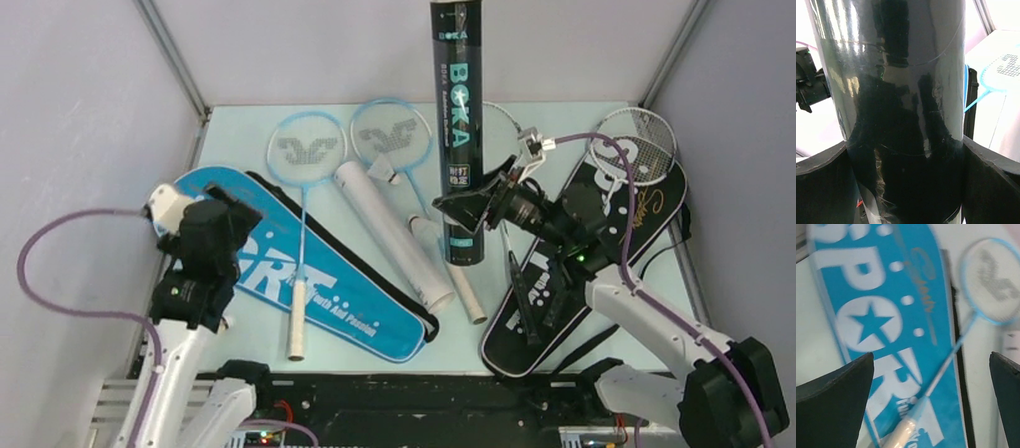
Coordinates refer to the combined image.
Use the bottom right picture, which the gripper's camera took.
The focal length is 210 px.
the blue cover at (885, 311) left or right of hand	Left
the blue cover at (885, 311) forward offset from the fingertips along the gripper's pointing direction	175 millimetres
